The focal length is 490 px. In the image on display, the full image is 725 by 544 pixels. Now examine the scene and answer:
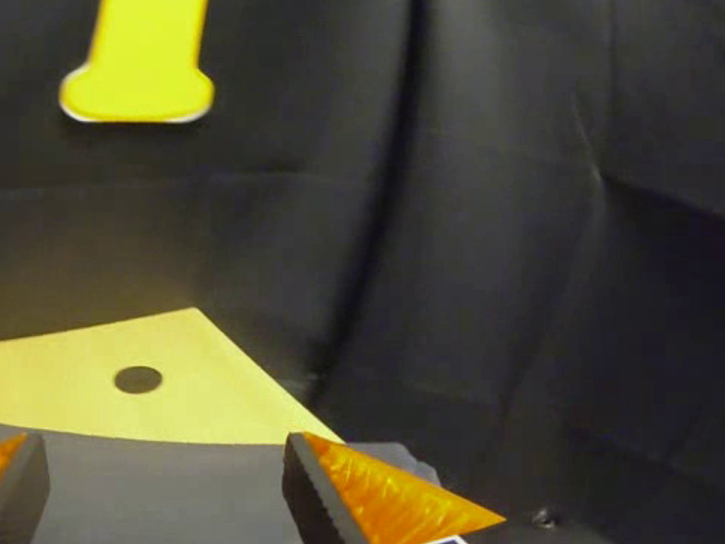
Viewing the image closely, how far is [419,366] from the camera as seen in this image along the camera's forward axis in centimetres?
71.6

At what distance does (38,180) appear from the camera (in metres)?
0.373

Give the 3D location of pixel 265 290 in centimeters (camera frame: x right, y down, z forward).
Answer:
(-14.3, 3.2, 70.0)

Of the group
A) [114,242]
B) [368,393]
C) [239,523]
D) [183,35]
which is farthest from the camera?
[368,393]

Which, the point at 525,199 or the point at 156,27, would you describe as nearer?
the point at 156,27

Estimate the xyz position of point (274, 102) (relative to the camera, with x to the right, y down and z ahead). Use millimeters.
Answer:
(-93, -226, 529)

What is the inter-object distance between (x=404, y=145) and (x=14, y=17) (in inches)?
20.44

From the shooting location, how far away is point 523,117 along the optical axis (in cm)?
58.2

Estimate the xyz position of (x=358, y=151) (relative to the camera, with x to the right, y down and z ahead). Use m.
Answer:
(0.001, -0.191, 0.672)

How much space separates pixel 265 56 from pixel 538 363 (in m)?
0.605

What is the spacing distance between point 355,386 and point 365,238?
0.261 meters

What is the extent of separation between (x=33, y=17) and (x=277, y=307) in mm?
568

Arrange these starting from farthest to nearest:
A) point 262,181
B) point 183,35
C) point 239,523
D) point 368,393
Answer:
1. point 368,393
2. point 262,181
3. point 183,35
4. point 239,523

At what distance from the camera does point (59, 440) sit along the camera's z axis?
343mm

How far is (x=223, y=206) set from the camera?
56.3cm

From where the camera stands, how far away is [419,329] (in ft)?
2.315

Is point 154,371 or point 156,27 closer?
point 156,27

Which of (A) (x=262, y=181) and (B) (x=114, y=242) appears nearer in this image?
(B) (x=114, y=242)

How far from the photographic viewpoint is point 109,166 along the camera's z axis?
1.387ft

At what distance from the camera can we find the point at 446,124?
2.008 feet

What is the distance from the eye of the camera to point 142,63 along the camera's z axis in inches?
15.11

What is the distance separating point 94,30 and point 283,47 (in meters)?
0.224

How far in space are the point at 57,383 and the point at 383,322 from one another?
0.459m
